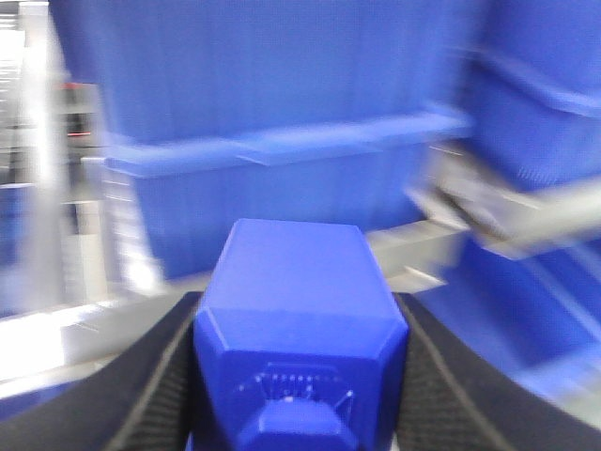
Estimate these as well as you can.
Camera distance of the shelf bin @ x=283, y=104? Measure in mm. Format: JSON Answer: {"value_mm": 464}
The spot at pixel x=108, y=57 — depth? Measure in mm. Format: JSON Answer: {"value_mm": 385}
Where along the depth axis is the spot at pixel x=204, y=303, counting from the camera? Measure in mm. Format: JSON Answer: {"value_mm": 100}
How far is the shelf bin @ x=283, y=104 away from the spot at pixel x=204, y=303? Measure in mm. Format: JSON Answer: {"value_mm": 386}
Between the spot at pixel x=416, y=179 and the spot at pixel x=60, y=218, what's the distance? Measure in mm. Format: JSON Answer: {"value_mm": 444}
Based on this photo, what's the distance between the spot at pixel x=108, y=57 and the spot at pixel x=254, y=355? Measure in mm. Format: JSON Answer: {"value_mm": 367}
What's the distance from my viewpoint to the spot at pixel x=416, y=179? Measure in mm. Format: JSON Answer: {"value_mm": 582}
